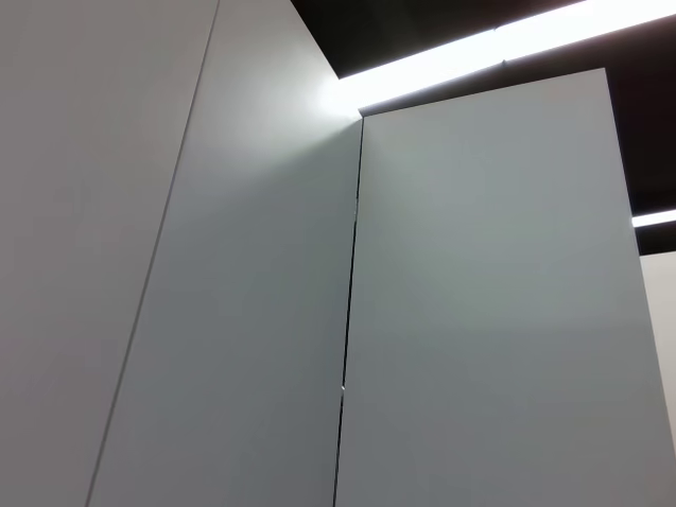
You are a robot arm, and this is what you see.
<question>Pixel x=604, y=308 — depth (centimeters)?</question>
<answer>82.6</answer>
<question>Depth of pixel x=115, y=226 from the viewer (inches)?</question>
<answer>21.7</answer>
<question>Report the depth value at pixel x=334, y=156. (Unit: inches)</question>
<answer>40.3</answer>
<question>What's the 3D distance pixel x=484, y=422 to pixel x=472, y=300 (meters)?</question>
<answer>0.172</answer>
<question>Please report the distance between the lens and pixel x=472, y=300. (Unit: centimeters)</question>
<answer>90.8</answer>
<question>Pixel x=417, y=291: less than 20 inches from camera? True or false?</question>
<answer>False</answer>
